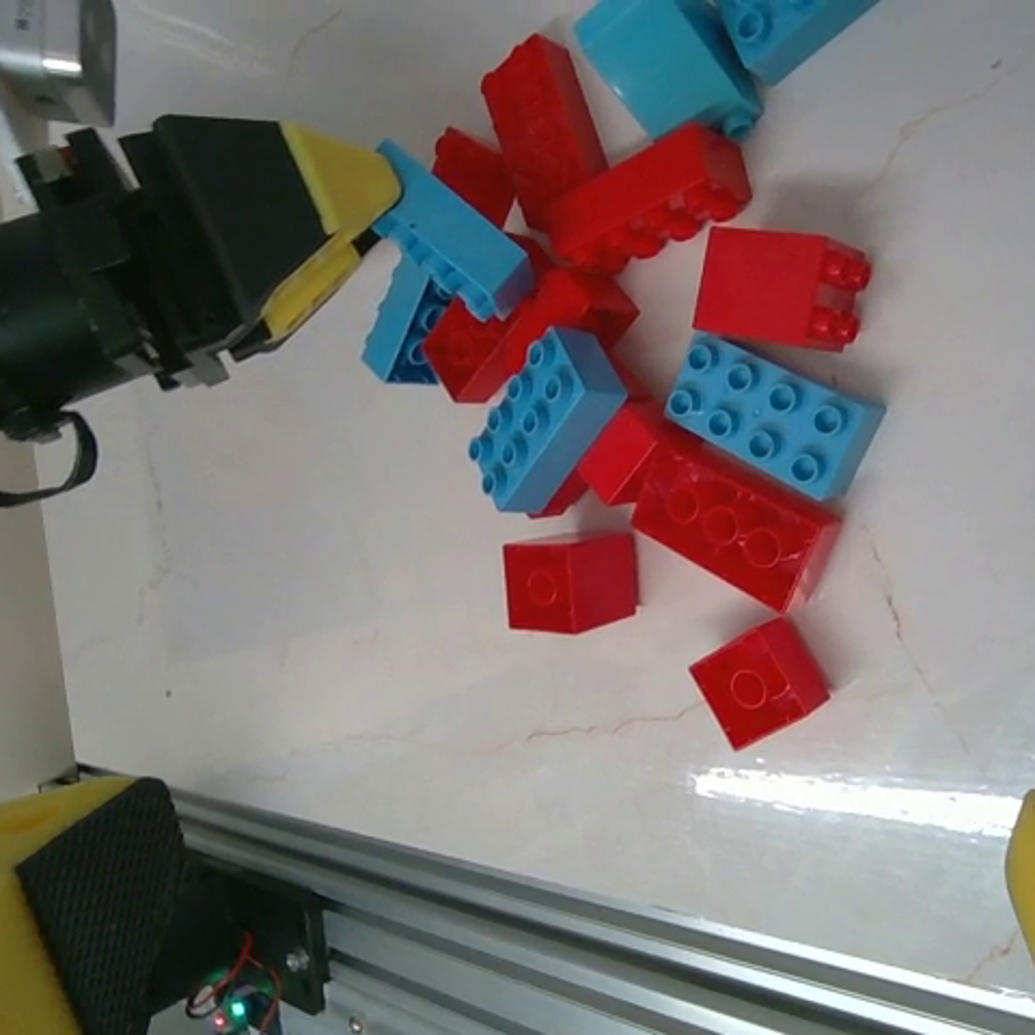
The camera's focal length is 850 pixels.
Numbering the items starting from the image's right edge, which gets number 1, the blue lego at (479, 268) or the red lego at (781, 290)?
a: the blue lego b: the red lego
b: the red lego
Which is nearer the right edge of the frame, the blue lego at (479, 268) or the red lego at (781, 290)?
a: the blue lego b: the red lego
b: the red lego
